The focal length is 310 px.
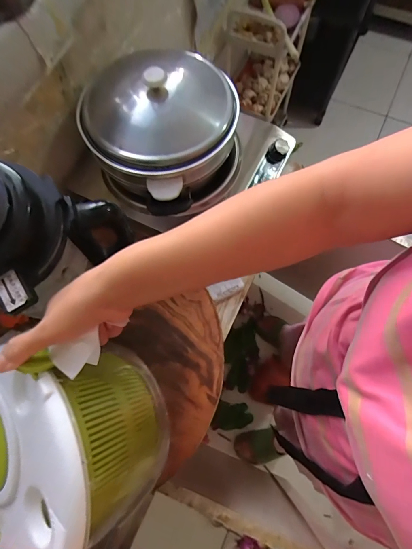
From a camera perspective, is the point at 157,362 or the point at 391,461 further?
the point at 157,362

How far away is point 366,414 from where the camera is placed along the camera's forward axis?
0.780 feet

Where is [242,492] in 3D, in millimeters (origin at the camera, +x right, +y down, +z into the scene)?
(89, 534, 770)

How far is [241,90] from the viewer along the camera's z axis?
50.07 inches

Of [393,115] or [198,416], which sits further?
[393,115]

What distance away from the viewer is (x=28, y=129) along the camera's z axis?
527 mm

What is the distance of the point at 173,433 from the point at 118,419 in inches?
7.01

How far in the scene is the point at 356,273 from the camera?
48.2 centimetres

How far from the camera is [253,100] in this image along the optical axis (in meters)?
1.242

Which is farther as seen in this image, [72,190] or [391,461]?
[72,190]

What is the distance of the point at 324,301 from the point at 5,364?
0.432m

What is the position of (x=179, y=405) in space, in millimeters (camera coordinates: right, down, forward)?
(-42, 207, 495)

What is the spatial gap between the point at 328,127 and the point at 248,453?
5.067ft

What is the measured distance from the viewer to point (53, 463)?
0.910 feet

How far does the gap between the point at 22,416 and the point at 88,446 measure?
0.073m

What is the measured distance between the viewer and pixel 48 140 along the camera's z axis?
572 mm

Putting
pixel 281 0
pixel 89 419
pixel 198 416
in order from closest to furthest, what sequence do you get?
pixel 89 419 → pixel 198 416 → pixel 281 0

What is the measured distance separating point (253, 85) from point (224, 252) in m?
1.215

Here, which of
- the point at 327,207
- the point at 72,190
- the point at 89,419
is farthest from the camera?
the point at 72,190

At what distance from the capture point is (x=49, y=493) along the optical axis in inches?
10.86

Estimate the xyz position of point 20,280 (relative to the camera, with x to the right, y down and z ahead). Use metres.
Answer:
(-0.174, 0.006, 0.296)

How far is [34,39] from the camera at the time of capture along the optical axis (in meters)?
0.469

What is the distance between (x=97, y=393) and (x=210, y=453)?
30.10 inches
